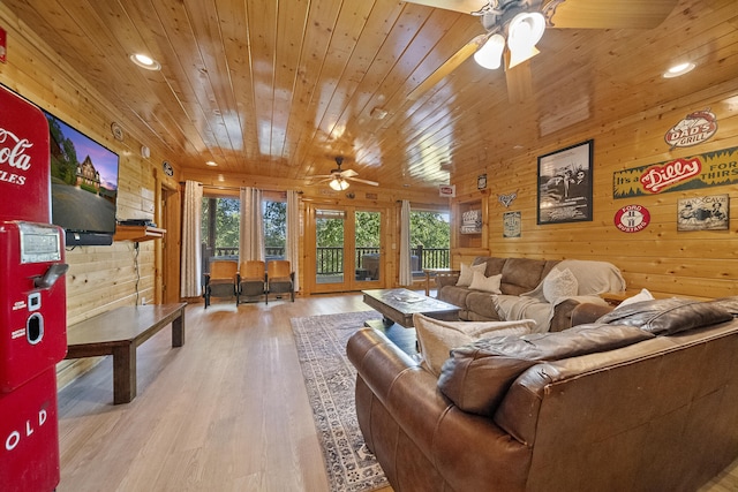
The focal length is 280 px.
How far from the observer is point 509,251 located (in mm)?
4336

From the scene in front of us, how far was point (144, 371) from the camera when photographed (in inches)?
91.5

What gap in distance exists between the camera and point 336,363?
2500mm

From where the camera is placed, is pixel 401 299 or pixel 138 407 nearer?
pixel 138 407

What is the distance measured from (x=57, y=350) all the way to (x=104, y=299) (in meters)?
1.94

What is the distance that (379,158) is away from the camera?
167 inches

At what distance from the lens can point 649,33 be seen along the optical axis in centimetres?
173

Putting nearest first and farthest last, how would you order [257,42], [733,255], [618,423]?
[618,423]
[257,42]
[733,255]

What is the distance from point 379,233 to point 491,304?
10.9 feet

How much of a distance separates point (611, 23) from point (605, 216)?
2435 millimetres

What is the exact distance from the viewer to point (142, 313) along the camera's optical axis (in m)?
2.48

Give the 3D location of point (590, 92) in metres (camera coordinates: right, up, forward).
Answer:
(1.94, 1.34, 2.44)

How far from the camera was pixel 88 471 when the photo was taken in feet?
4.36

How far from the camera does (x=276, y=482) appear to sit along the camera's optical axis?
129 centimetres

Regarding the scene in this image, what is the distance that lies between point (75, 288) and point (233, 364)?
1343mm

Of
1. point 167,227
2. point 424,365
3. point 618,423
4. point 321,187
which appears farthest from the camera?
point 321,187

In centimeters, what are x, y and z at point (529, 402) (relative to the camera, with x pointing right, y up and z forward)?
(39, -38, 68)

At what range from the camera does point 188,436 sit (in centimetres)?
158

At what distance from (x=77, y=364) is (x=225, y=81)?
256 cm

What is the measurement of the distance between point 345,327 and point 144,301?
2.49 meters

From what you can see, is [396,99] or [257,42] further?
[396,99]

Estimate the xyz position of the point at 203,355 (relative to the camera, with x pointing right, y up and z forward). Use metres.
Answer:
(-1.57, -1.04, 2.65)

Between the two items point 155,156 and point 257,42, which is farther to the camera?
point 155,156
